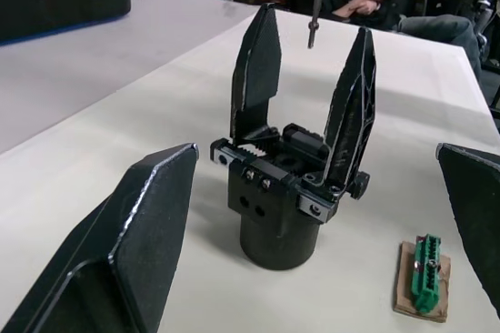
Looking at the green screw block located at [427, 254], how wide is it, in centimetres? roughly 1.3 centimetres
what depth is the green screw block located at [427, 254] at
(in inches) roughly 8.2 inches
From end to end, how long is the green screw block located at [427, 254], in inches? roughly 1.8 inches
